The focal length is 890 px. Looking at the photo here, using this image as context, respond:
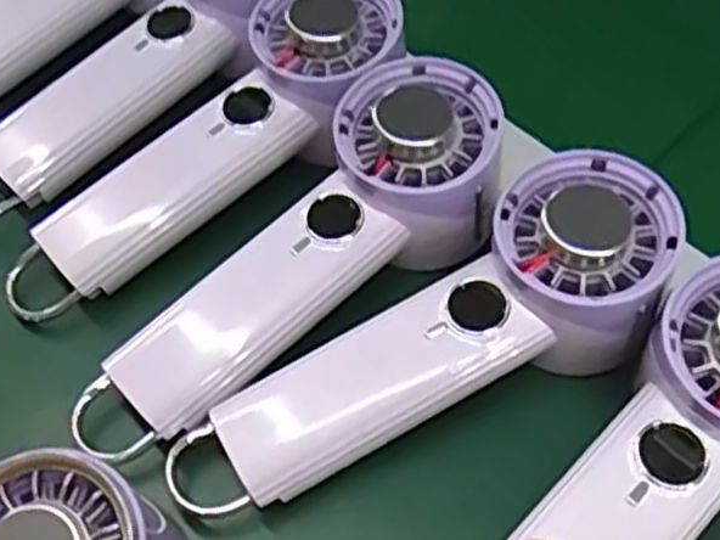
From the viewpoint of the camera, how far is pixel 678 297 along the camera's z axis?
0.29m

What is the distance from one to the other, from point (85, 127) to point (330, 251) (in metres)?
0.13

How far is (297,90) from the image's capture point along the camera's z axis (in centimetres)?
36.4

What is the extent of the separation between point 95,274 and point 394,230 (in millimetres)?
116

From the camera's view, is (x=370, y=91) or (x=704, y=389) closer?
(x=704, y=389)

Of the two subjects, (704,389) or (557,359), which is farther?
(557,359)

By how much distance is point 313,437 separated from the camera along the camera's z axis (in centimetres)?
29.8

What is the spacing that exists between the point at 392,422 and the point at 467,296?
0.168 ft

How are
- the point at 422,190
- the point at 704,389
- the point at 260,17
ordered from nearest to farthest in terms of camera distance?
the point at 704,389
the point at 422,190
the point at 260,17

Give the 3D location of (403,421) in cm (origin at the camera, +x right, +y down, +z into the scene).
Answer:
(1.5, 5.2, 30.9)

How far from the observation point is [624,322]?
0.31 m

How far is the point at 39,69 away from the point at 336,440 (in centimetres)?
23.3

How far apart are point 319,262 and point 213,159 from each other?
0.07 m

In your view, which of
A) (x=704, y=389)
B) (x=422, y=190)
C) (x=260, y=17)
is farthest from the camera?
(x=260, y=17)

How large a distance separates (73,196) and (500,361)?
18.5cm

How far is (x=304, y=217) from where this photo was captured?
0.34m

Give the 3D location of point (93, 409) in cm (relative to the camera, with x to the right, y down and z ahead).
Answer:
(-9.8, 5.1, 32.5)

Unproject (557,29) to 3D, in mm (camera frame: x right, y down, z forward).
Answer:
(237, -288, 1081)

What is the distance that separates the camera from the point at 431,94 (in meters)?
0.35

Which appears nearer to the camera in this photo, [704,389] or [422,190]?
[704,389]

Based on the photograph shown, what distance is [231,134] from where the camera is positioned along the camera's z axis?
1.194 ft

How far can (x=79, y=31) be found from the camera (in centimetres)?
41.6

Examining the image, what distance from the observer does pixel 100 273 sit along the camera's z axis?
34.2 centimetres
